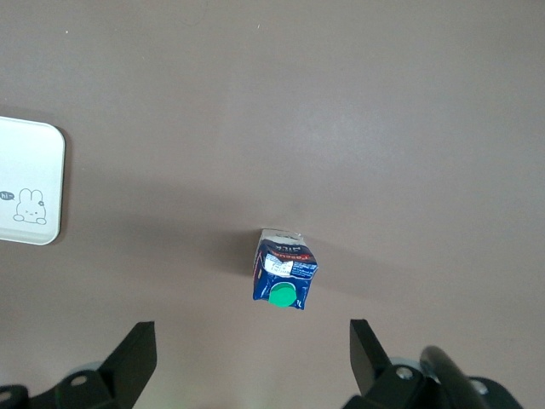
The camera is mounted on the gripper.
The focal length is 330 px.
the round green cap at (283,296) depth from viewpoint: 413 millimeters
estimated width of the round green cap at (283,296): 33 millimeters
